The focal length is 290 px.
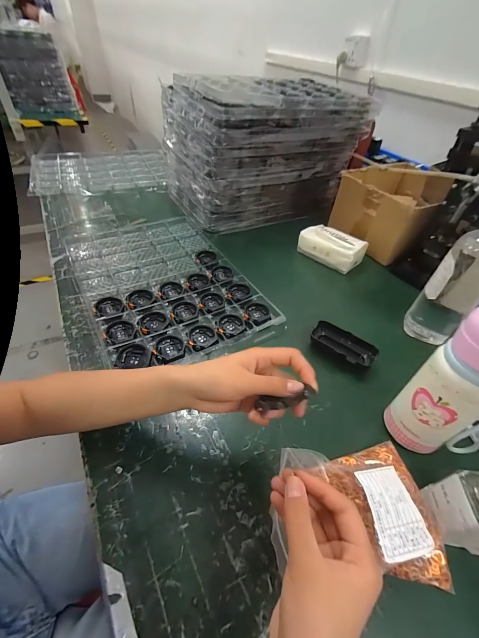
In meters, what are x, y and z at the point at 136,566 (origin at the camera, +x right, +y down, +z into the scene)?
(-0.102, 0.244, 0.281)

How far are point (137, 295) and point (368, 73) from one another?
122.9 cm

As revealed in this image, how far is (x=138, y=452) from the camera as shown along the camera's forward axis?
357 millimetres

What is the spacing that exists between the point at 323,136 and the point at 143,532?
844mm

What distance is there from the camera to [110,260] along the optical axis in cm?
62.8

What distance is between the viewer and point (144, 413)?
1.026 feet

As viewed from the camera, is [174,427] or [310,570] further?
[174,427]

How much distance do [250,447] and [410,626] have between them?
217 mm

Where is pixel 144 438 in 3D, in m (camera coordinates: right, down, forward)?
(-0.123, 0.155, 0.369)

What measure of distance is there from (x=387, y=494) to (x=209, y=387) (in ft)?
0.73

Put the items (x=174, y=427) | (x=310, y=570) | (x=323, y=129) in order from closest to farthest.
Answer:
(x=310, y=570) < (x=174, y=427) < (x=323, y=129)

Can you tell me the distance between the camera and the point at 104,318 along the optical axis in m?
0.49

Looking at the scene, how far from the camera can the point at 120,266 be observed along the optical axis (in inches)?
24.28

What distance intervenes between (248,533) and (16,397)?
300mm

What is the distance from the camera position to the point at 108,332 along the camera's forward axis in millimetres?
478

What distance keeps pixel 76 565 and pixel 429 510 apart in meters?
0.51

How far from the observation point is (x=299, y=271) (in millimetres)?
703

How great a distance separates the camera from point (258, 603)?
27.1 centimetres

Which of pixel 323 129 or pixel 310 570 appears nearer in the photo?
pixel 310 570

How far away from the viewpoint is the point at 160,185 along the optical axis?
0.92 m

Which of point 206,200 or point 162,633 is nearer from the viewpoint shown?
point 162,633

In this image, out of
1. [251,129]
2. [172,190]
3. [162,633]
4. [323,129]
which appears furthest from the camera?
[172,190]

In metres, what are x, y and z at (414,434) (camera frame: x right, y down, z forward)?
(0.223, 0.147, 0.364)
